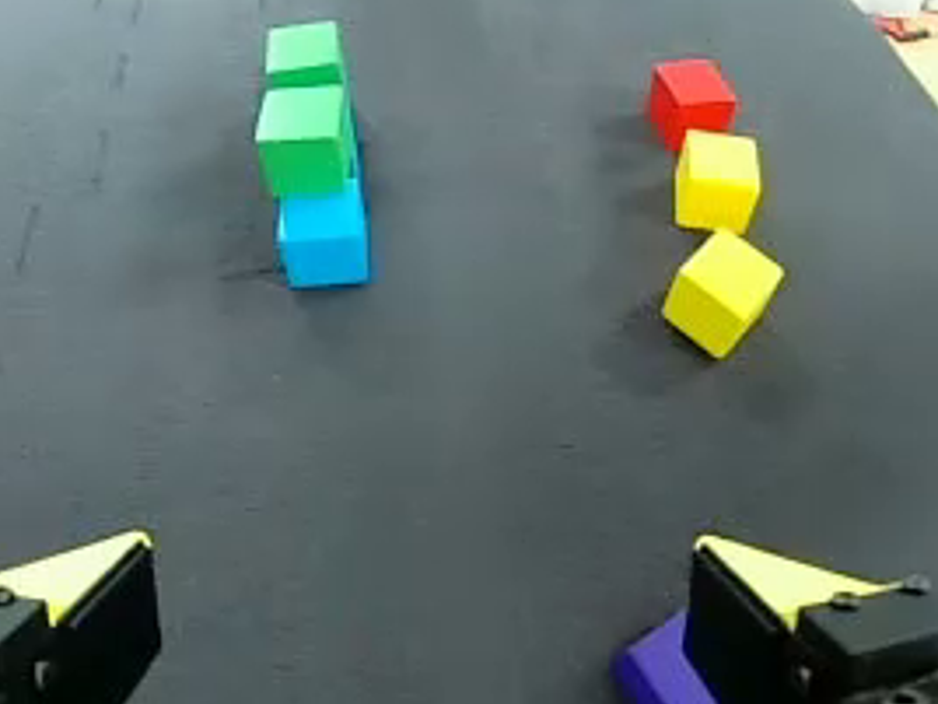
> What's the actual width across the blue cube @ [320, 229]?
3.2 centimetres
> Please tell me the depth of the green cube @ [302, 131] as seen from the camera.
25.8 centimetres
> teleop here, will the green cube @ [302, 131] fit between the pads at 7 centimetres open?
yep
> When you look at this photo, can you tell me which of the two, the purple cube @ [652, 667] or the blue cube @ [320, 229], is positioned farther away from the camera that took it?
the blue cube
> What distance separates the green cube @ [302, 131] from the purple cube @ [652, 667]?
20.8 centimetres
